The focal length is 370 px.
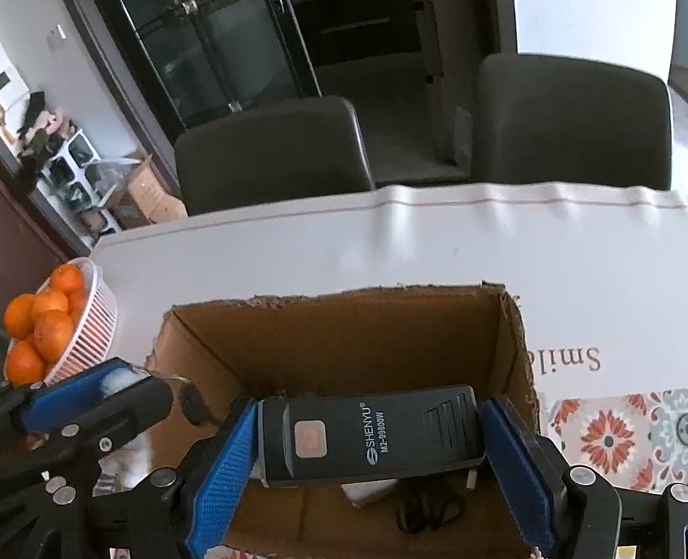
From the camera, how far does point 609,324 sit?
0.301m

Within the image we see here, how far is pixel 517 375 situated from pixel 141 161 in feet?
5.877

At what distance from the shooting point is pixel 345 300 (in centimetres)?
21.7

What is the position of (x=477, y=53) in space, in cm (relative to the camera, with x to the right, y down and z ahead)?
(48.5, -87.2, 116.5)

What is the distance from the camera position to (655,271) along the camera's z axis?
31.5 cm

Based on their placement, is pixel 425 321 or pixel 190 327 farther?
pixel 190 327

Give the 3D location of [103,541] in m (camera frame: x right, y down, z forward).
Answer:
(-0.060, 0.061, 0.058)

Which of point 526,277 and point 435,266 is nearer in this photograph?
point 526,277

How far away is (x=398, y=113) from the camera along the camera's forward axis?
2073 millimetres

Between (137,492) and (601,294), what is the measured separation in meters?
0.410

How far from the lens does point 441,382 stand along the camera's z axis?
0.924 feet

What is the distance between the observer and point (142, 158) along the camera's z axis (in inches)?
59.71

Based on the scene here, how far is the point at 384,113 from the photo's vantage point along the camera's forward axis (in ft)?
6.942

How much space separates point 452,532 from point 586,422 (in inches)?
5.84

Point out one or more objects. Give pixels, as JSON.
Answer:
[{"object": "black cord", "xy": [426, 505]}]

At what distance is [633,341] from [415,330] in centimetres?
24.5

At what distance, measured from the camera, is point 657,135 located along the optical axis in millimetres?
443

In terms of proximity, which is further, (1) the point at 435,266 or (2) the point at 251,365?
(1) the point at 435,266
